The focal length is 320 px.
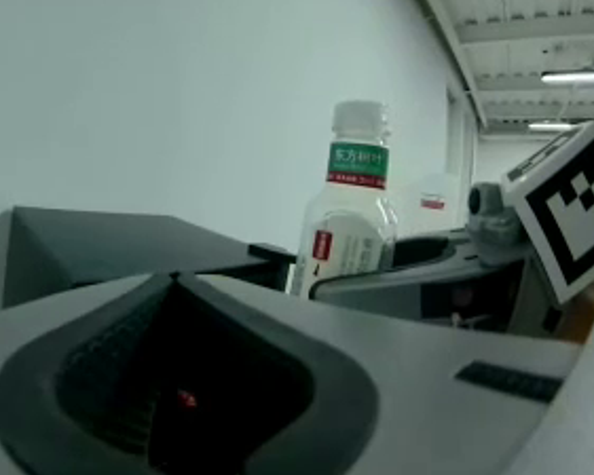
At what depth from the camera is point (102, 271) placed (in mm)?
310

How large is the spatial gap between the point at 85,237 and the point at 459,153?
195.70 inches

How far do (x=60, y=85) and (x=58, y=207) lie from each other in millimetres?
252

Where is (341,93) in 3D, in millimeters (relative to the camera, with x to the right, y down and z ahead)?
(224, -605, 1365)

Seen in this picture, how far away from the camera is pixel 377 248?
0.734 ft

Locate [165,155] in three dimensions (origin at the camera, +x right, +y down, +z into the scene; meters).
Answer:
(-0.301, -0.185, 0.697)

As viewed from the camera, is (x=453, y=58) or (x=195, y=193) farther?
(x=453, y=58)

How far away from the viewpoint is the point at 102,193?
0.59 meters

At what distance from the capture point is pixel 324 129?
1.29 meters

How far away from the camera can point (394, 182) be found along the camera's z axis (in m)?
2.19

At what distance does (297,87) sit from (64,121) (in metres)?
0.83

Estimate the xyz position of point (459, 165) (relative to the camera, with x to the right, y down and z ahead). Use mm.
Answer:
(2306, -854, 4595)

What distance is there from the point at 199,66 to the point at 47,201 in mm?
502

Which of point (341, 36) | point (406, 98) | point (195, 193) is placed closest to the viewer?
point (195, 193)

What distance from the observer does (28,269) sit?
359mm

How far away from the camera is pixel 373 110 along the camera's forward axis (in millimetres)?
214

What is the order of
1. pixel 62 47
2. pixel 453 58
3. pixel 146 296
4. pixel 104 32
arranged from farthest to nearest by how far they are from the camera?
1. pixel 453 58
2. pixel 104 32
3. pixel 62 47
4. pixel 146 296

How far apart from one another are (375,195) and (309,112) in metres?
1.04

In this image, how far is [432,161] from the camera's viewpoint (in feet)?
10.30

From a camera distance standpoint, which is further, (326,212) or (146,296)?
(326,212)

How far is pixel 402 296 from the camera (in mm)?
200

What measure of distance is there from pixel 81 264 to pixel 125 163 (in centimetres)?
38.9

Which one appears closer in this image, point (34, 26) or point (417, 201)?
point (34, 26)
